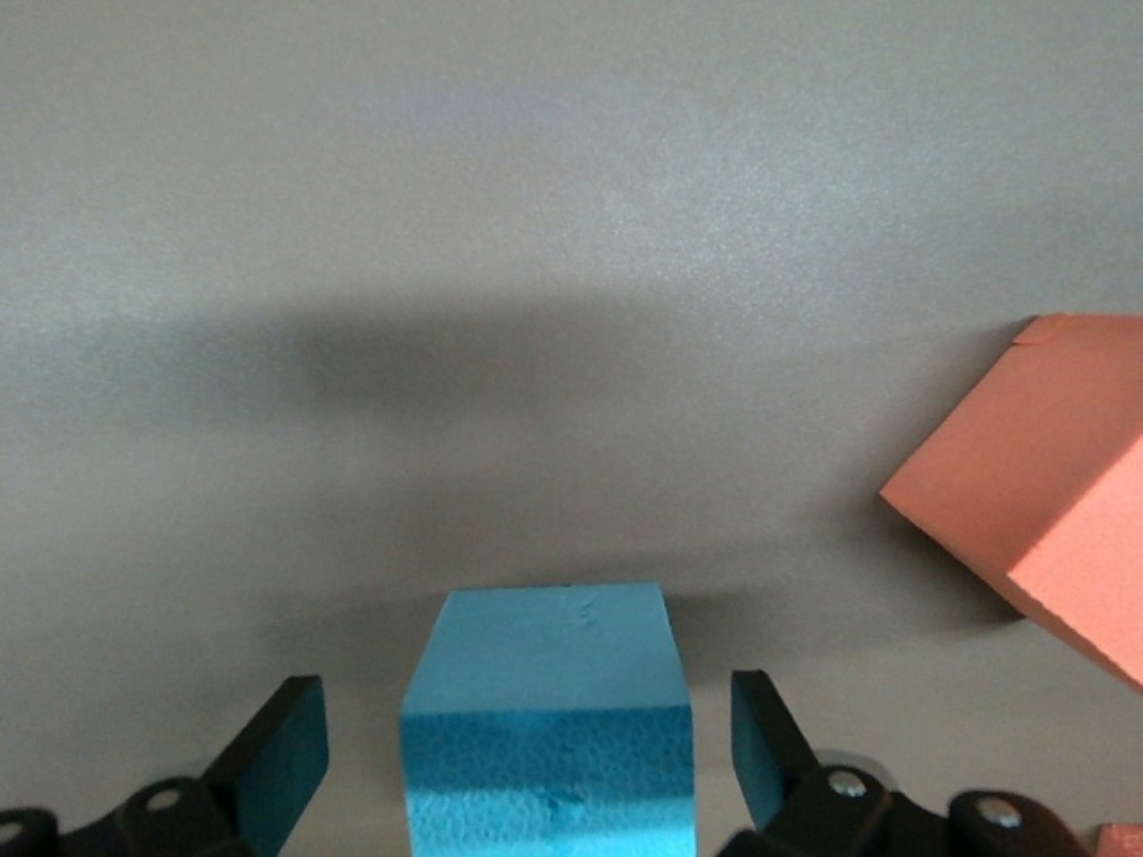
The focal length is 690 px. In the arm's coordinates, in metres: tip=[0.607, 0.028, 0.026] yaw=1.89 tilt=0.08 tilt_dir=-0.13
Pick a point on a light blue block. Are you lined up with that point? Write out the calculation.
Light blue block: at (545, 723)
Where the gripper would land: (529, 682)
Gap right in the image ~ 0.007 m
Gap up in the image ~ 0.010 m (measured parallel to the ground, though from here the point appears below the landing spot)
Image right, in the arm's axes = (cos(yaw), sin(yaw)) = (cos(1.89), sin(1.89)) = (-0.314, 0.949)
Image up, in the arm's axes = (-sin(yaw), cos(yaw)) = (-0.949, -0.314)
Move = gap right * image right + gap up * image up = 0.007 * (-0.314, 0.949) + 0.010 * (-0.949, -0.314) = (-0.012, 0.004) m
New position = tip + move = (0.607, 0.028) + (-0.012, 0.004) = (0.595, 0.032) m
Length of the move = sqrt((-0.012)**2 + 0.004**2) = 0.013 m
Lined up (within 0.02 m)? 0.013 < 0.02, so yes
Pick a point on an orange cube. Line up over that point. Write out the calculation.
Orange cube: at (1045, 538)
Where the gripper would land: (529, 682)
Gap right in the image ~ 0.100 m
Gap up in the image ~ 0.045 m
Image right, in the arm's axes = (cos(yaw), sin(yaw)) = (cos(1.89), sin(1.89)) = (-0.314, 0.949)
Image up, in the arm's axes = (-sin(yaw), cos(yaw)) = (-0.949, -0.314)
Move = gap right * image right + gap up * image up = 0.100 * (-0.314, 0.949) + 0.045 * (-0.949, -0.314) = (-0.074, 0.081) m
New position = tip + move = (0.607, 0.028) + (-0.074, 0.081) = (0.533, 0.109) m
Length of the move = sqrt((-0.074)**2 + 0.081**2) = 0.110 m
Lined up before moving (within 0.02 m)? 0.110 >= 0.02, so no
